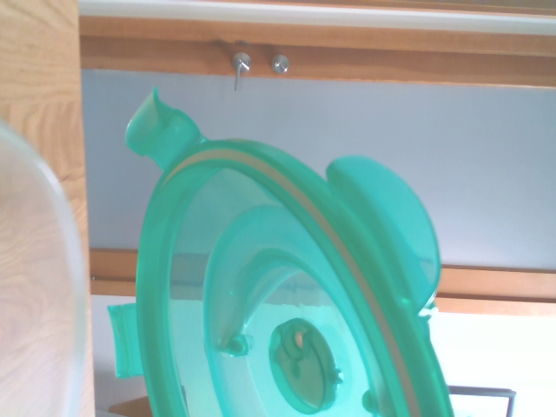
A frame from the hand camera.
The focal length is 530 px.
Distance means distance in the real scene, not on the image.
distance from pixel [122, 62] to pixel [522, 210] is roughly one hundred ninety-nine centimetres
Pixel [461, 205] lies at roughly two hundred forty-four centimetres from the camera.
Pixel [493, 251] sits two hundred fifty-two centimetres from the camera.
